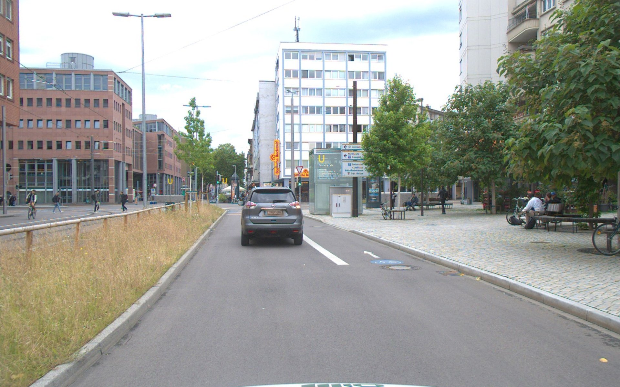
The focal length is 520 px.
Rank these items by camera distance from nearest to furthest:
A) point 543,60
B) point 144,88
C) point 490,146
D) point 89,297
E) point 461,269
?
1. point 89,297
2. point 461,269
3. point 543,60
4. point 144,88
5. point 490,146

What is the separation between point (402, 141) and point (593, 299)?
847 inches

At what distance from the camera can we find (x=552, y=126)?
10.6 metres

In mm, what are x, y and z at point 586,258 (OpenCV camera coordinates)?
(5794, 1394, 11132)

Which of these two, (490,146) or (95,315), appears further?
(490,146)

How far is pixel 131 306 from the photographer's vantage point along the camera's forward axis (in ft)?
21.5

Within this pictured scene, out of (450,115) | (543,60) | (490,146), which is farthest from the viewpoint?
(450,115)

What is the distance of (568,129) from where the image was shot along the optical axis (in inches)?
449

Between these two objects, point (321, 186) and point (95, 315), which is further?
point (321, 186)

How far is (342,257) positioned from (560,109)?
19.3 ft

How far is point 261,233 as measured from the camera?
14.3 metres

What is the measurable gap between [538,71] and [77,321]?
11831 millimetres

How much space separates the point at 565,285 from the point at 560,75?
5.23m

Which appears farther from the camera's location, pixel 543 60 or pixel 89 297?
pixel 543 60

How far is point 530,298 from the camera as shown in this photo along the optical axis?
7862 millimetres

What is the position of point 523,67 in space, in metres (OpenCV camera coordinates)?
(5.51, -3.11, 13.77)

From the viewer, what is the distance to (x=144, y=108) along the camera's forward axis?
2193 cm

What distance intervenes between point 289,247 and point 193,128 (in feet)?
43.3

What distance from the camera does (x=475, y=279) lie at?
9.41 meters

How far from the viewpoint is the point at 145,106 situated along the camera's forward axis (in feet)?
72.0

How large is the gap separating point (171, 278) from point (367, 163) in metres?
25.2

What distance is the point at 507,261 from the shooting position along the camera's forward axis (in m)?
10.9

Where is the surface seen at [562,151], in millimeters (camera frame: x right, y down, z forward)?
(5262, -798, 11105)
